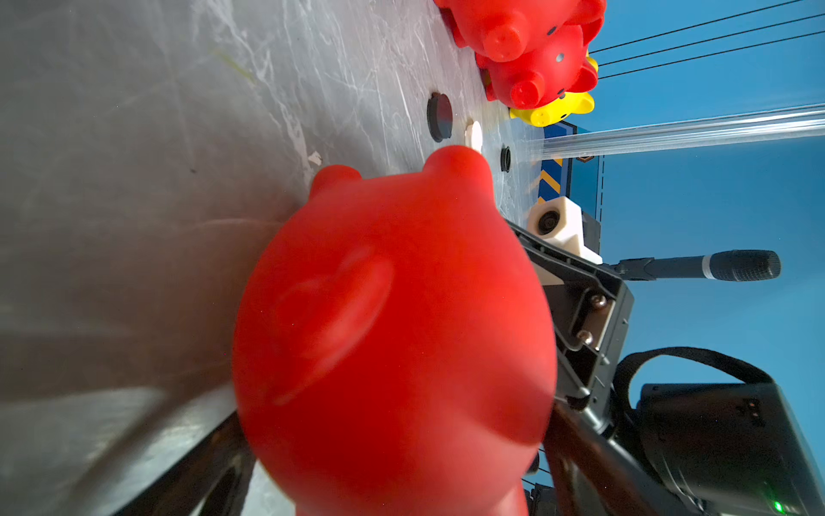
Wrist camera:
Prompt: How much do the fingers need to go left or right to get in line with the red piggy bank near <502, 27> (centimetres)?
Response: right by 7 cm

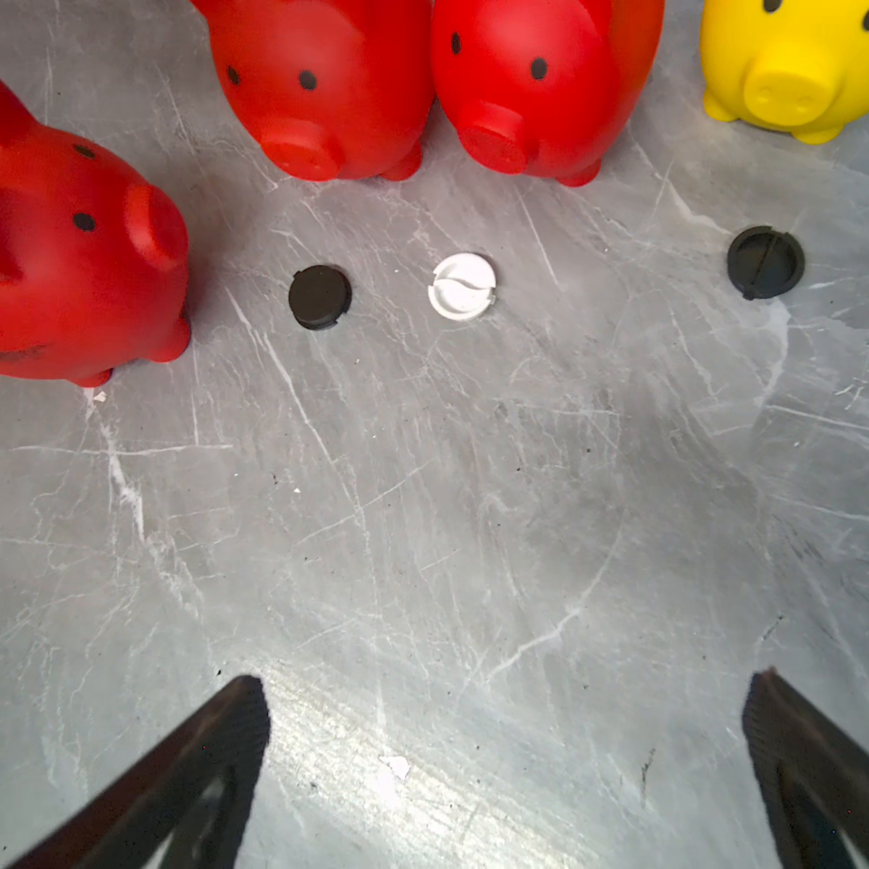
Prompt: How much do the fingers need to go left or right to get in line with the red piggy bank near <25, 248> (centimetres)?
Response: left by 19 cm

